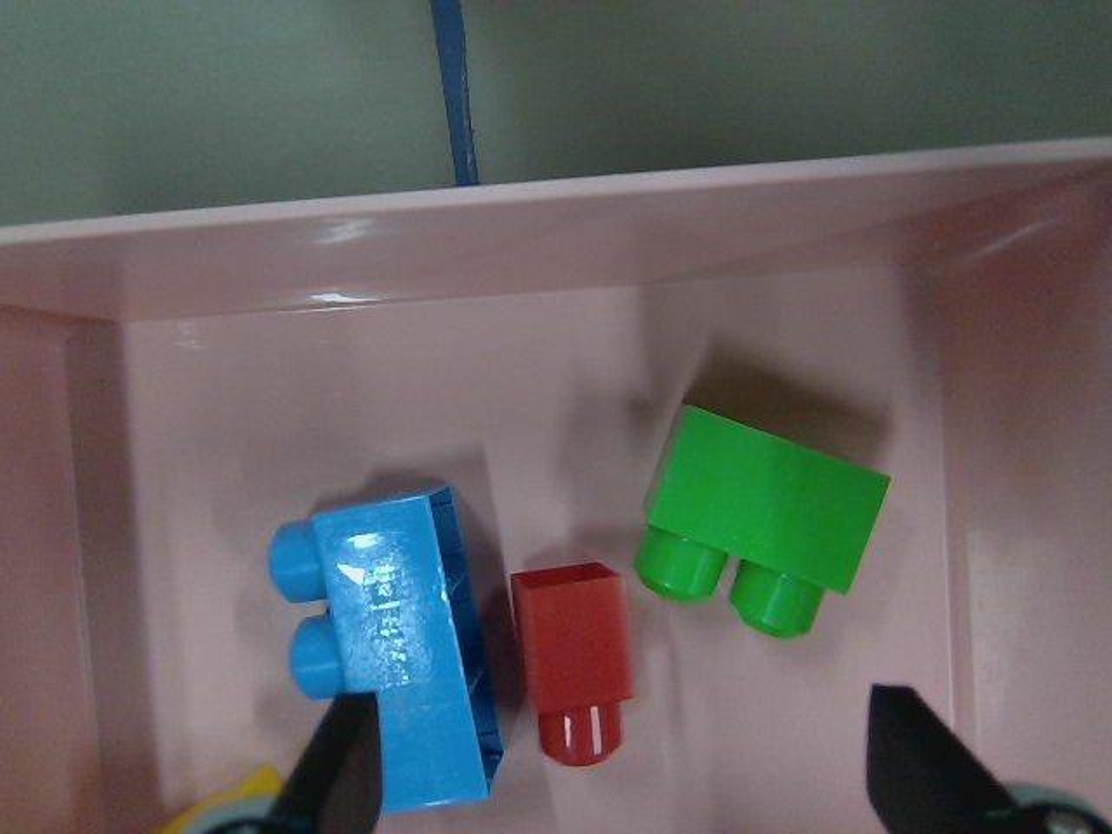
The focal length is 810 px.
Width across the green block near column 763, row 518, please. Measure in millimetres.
64 mm

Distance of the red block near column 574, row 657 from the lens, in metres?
0.243 m

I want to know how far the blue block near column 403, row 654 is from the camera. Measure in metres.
0.245 m

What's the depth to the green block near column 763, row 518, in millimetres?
238 mm

